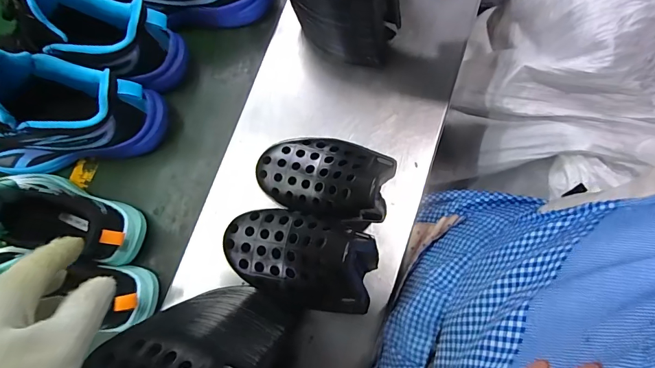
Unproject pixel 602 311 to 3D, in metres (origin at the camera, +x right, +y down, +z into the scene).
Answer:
(0.117, 0.054, 0.163)

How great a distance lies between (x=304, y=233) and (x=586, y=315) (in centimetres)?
19.5

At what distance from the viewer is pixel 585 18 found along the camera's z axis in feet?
1.73

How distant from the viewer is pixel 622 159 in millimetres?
552

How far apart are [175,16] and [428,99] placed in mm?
331

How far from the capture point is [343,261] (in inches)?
11.15

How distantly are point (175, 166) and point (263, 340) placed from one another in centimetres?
27.3

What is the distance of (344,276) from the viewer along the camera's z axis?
28.8 centimetres

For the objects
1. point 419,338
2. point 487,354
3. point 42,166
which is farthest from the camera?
point 42,166

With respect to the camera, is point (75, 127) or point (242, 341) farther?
point (75, 127)

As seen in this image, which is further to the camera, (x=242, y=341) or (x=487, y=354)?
(x=242, y=341)

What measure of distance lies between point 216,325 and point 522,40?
0.59 meters

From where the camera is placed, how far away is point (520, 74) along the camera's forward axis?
0.55 m

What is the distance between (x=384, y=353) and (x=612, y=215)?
22.9cm

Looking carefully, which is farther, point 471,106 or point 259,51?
point 471,106

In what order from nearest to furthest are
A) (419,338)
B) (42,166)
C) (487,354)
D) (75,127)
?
(487,354) → (419,338) → (75,127) → (42,166)

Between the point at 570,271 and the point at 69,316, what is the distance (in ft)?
0.86

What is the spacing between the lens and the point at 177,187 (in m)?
0.47

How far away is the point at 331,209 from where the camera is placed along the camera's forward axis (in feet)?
1.14

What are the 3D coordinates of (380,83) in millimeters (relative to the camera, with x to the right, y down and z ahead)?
(65, -123, 468)

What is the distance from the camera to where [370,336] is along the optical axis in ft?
1.47

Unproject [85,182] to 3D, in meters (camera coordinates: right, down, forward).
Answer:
(-0.299, -0.001, 0.472)

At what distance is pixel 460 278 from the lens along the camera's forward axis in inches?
13.51
